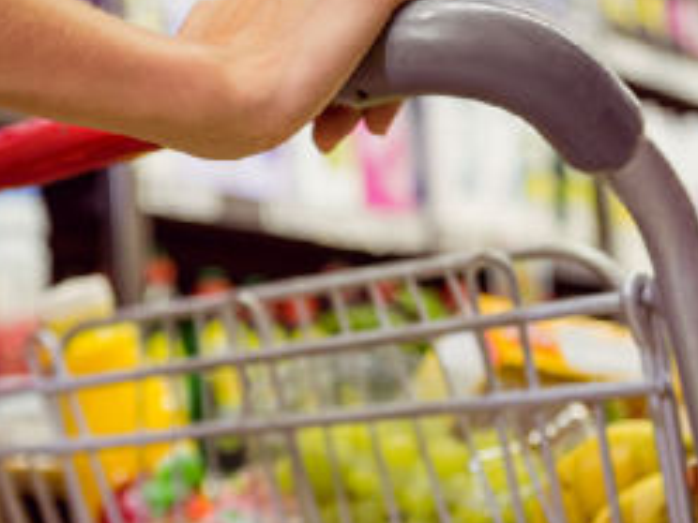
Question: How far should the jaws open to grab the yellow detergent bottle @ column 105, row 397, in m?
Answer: I'd say 0.1 m.

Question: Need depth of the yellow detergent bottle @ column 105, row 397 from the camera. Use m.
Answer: It's roughly 2.1 m from the lens.

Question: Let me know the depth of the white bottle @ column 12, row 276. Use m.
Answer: Its depth is about 2.3 m.

